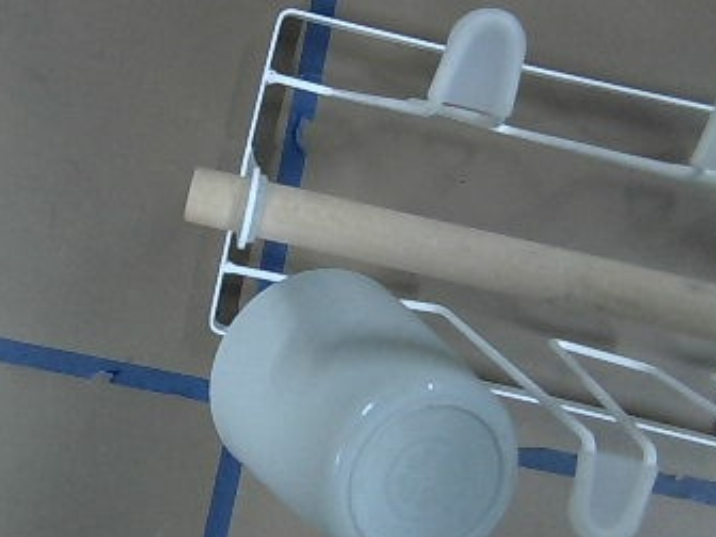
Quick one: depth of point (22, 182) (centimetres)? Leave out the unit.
39.3
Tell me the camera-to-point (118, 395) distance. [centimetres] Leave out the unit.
40.9
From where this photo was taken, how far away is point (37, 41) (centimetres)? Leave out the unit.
38.6
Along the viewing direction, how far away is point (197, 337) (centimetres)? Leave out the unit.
40.9
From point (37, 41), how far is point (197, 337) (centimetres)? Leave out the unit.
13.7
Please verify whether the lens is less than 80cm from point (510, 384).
Yes
